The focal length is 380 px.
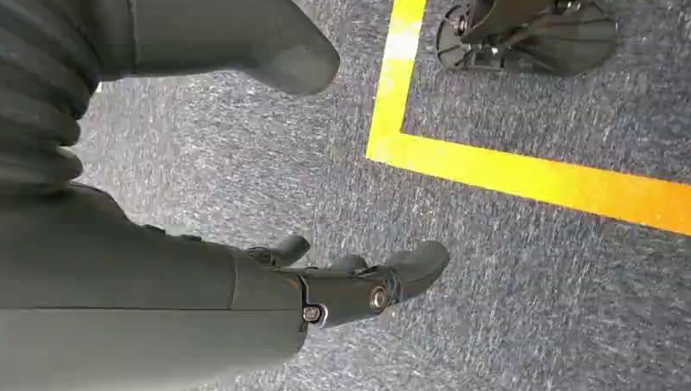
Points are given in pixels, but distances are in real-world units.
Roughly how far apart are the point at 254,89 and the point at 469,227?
1.774ft

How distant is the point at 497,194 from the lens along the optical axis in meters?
0.553

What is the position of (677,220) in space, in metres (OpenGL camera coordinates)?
(0.399, -0.030, -0.445)

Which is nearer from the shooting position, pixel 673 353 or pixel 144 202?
pixel 673 353

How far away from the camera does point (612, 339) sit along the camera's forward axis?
490mm

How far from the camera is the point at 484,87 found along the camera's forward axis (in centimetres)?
55.5

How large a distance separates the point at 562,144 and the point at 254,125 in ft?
1.958

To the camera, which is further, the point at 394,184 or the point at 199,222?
the point at 199,222

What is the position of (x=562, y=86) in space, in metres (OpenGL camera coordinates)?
(0.290, 0.147, -0.498)

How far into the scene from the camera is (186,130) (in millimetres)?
962

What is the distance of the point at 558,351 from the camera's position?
1.721 feet

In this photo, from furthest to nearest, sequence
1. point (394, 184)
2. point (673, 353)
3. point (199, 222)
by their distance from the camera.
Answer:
point (199, 222)
point (394, 184)
point (673, 353)

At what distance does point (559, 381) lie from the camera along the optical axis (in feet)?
1.727

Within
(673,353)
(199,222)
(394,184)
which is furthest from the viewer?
(199,222)

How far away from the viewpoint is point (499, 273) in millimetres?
559

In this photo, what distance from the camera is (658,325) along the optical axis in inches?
18.23

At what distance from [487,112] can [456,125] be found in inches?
1.89

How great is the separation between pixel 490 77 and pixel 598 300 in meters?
0.343

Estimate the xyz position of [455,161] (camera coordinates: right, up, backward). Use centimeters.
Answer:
(17.1, 5.3, -58.5)

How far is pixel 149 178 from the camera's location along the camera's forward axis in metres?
1.076

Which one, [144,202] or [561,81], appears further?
[144,202]

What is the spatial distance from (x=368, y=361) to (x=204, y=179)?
0.577 meters

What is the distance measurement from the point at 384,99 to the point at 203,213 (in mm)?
558
